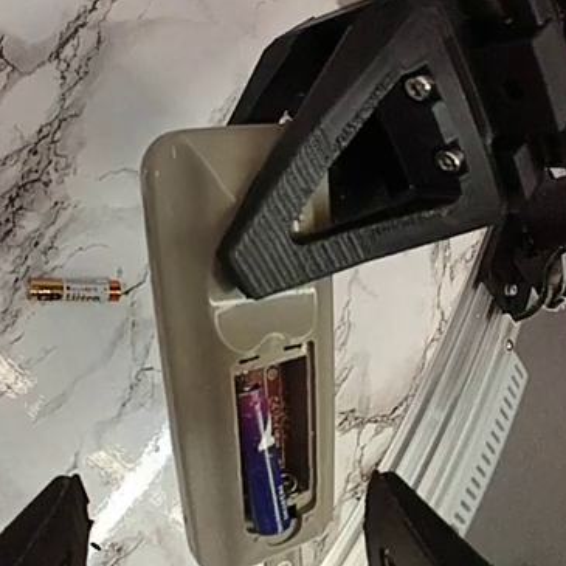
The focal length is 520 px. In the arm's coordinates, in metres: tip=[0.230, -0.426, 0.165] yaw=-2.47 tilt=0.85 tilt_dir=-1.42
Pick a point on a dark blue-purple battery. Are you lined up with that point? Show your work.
Dark blue-purple battery: pixel (261, 453)
Where the gripper would land if it went straight down: (65, 435)
Gap right in the image ≈ 0.025 m
Gap up in the image ≈ 0.006 m (as if seen from straight overhead; perspective puts the point's pixel below the landing spot)
Image right, in the arm's axes = (cos(yaw), sin(yaw)) = (cos(-2.47), sin(-2.47)) = (-0.783, -0.622)
Image up, in the arm's axes = (-sin(yaw), cos(yaw)) = (0.622, -0.783)
Move = gap right × image right + gap up × image up = 0.025 × (-0.783, -0.622) + 0.006 × (0.622, -0.783) = (-0.016, -0.020) m
Target = tip + move = (0.230, -0.426) + (-0.016, -0.020) = (0.214, -0.446) m
Length of the move = √((-0.016)² + (-0.020)²) = 0.026 m
Lined up (within 0.02 m)? 0.026 ≥ 0.02, so no
